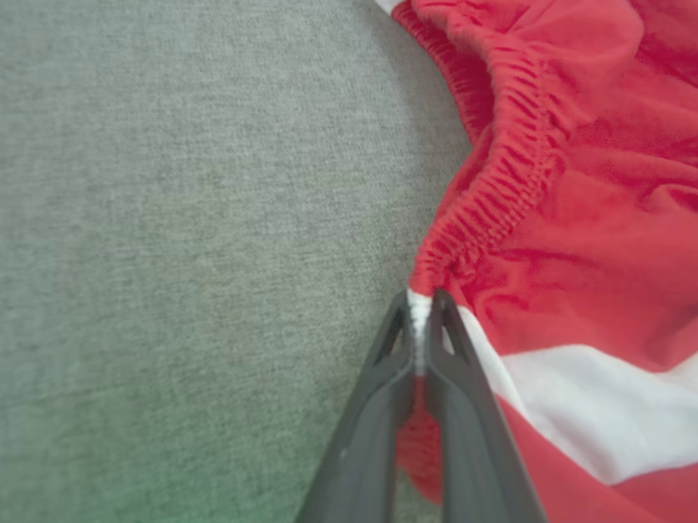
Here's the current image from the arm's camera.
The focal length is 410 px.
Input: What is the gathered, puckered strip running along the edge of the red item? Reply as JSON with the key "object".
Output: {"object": "elastic waistband"}
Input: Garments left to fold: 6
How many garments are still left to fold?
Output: 6 garments
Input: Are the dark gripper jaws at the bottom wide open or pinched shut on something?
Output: pinched shut
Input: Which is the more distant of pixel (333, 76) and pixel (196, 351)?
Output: pixel (333, 76)
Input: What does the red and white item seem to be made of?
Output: soft fabric
